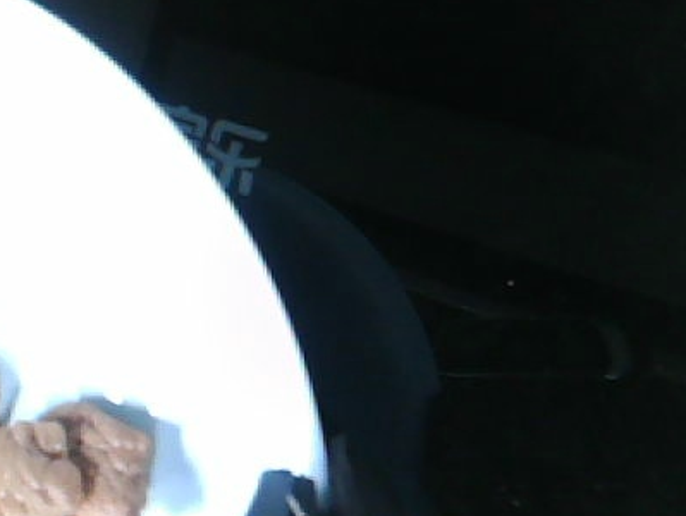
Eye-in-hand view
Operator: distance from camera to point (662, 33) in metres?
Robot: 0.175 metres
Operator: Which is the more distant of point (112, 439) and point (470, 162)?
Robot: point (470, 162)
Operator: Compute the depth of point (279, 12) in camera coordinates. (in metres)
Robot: 0.190 metres
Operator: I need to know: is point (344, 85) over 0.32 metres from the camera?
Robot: no
